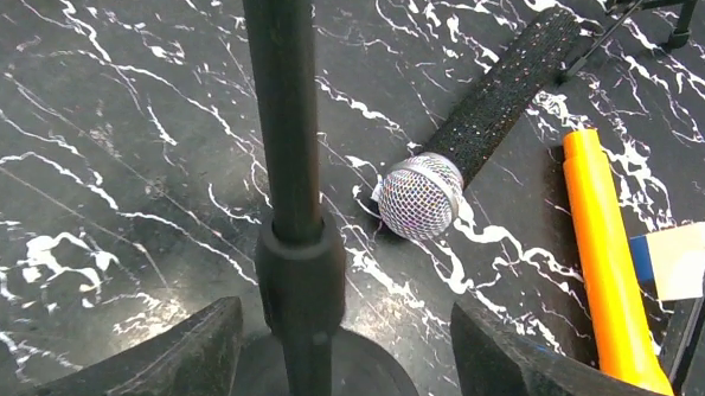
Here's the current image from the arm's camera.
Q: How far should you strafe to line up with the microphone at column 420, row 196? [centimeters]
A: 4.1 centimeters to the right.
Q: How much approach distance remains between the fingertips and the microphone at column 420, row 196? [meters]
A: It's 0.115 meters.
